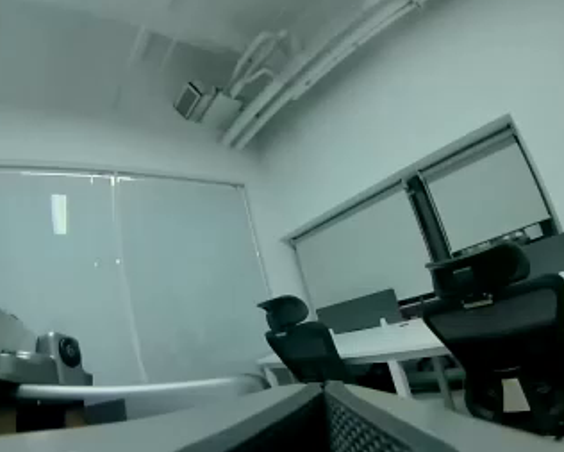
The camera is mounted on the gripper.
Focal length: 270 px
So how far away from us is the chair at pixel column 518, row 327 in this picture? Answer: Roughly 0.58m
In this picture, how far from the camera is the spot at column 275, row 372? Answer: Roughly 1.90m
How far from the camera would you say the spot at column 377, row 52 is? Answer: Roughly 1.87m
